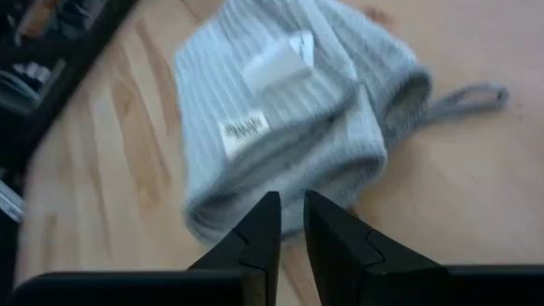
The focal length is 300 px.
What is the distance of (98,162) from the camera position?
12.93 inches

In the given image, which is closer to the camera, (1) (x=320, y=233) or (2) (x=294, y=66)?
(1) (x=320, y=233)

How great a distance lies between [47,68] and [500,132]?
59.4 cm

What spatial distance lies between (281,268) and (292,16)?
0.140 m

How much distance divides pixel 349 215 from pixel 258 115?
0.081 metres

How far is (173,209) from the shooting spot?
8.64 inches

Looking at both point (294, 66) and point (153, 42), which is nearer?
point (294, 66)

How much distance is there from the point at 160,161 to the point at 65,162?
22.4cm

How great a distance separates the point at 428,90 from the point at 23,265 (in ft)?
1.501

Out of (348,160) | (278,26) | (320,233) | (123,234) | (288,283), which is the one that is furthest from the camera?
(123,234)

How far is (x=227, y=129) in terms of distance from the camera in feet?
0.512

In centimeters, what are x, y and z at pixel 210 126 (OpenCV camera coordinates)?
(-3.5, -1.5, 17.2)

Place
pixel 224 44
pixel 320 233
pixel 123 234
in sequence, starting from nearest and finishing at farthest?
pixel 320 233 → pixel 224 44 → pixel 123 234

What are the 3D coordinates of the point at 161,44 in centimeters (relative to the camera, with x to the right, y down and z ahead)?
(-12.0, -11.8, 33.1)

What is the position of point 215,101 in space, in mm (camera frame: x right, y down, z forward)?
(-34, -30, 183)

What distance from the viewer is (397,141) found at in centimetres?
13.6

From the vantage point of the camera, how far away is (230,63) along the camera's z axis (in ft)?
0.633

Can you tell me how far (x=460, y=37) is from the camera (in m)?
0.137

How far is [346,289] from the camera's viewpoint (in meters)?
0.068

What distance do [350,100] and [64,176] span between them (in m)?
0.385

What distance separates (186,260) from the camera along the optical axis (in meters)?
0.193

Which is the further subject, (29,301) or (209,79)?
(209,79)

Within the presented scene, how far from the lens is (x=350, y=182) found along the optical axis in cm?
12.3
